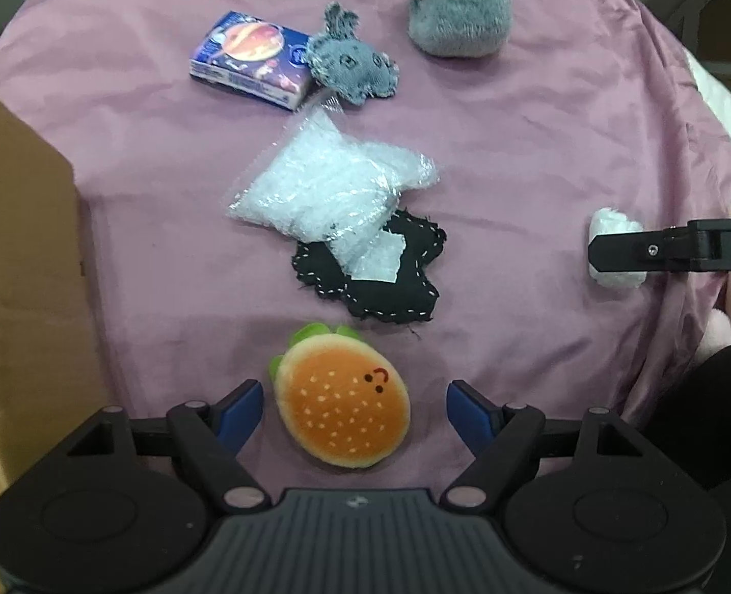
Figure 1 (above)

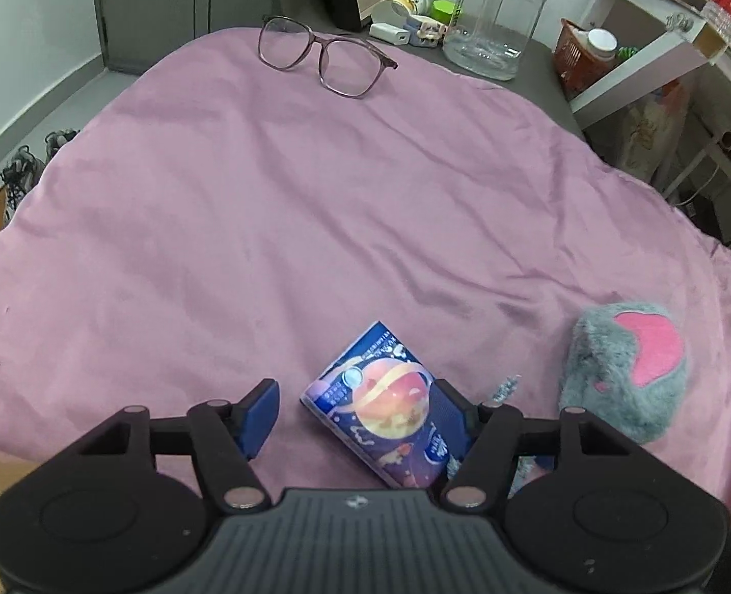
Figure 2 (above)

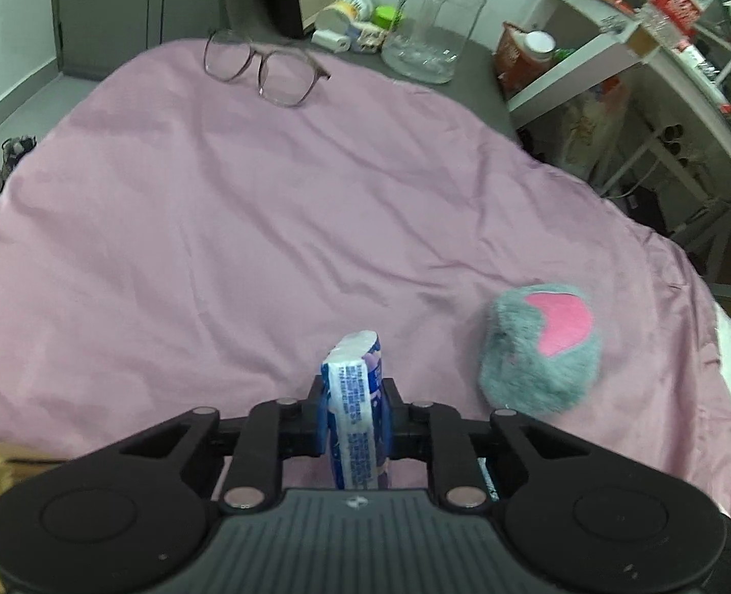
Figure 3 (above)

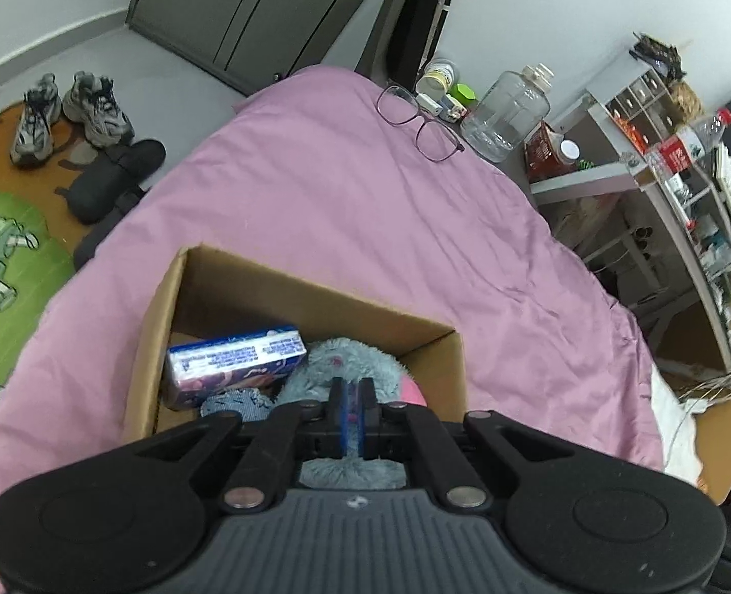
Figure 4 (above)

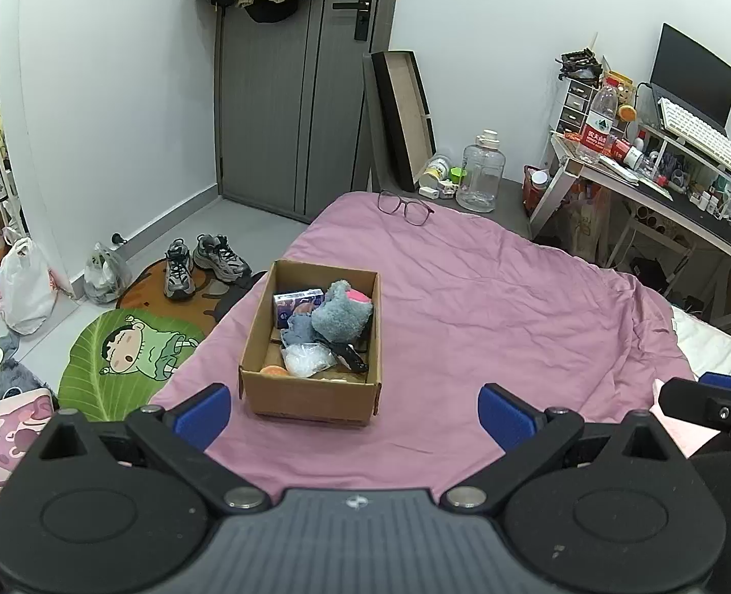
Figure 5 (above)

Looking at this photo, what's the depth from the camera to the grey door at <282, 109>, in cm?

Roughly 141.2 cm

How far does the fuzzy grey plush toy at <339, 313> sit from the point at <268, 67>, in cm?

Roughly 132.1 cm

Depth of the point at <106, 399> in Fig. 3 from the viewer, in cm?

Roughly 16.4 cm

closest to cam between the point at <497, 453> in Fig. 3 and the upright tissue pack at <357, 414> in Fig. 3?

The point at <497, 453> in Fig. 3

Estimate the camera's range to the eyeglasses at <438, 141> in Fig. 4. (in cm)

Roughly 49.3 cm

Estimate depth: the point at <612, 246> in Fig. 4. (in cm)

Roughly 92.2 cm

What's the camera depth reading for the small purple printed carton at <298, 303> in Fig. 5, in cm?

Roughly 53.4 cm

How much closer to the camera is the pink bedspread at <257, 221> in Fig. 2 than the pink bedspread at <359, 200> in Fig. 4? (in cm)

14.8 cm

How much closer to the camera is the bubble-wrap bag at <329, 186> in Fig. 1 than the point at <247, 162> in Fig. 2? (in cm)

6.7 cm

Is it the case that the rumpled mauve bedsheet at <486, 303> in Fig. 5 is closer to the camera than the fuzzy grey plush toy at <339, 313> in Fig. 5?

Nope

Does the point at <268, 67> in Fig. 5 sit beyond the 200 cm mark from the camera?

Nope

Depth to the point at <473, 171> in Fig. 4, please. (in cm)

Roughly 52.2 cm

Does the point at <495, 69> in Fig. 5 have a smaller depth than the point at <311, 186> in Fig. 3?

Nope

